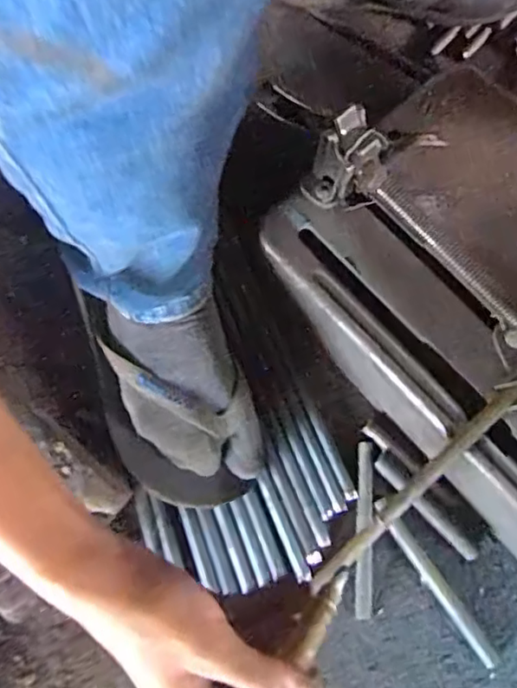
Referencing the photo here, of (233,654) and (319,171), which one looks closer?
(233,654)

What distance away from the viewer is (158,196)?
0.222m

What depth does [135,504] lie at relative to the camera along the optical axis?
494 millimetres

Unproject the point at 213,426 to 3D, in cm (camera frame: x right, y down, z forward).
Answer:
(-3.4, 6.3, 46.2)

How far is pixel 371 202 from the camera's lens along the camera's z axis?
1.614 feet

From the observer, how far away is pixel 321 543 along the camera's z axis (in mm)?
493

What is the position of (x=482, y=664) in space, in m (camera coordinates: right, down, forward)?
(0.176, 0.252, 0.478)

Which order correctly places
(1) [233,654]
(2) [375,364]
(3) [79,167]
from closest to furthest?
(3) [79,167] < (1) [233,654] < (2) [375,364]

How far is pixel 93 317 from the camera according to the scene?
1.632 ft

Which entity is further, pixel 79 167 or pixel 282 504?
pixel 282 504

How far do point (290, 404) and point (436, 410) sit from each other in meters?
0.122

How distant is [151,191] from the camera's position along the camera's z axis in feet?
0.704

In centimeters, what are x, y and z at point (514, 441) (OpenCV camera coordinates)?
(19.2, 7.3, 45.4)

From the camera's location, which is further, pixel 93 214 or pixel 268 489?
pixel 268 489

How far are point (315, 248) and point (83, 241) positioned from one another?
0.269 metres

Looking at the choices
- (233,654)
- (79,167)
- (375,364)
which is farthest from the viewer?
(375,364)

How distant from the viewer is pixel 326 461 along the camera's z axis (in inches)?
19.99

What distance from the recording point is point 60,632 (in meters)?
0.482

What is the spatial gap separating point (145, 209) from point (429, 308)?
0.312m

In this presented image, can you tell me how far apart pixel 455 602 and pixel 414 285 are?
0.258m

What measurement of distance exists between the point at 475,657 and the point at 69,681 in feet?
1.057

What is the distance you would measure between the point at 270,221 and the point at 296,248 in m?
0.032

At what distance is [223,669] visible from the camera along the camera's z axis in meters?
0.291
